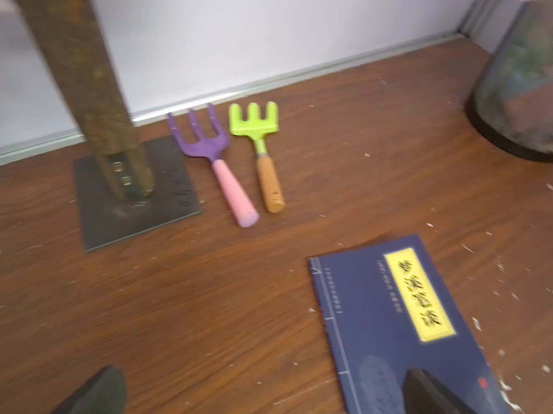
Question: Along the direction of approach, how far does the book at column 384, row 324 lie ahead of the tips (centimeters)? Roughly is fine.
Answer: 15 cm

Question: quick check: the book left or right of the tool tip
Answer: right

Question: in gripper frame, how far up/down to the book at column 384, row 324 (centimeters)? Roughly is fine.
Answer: down: 15 cm

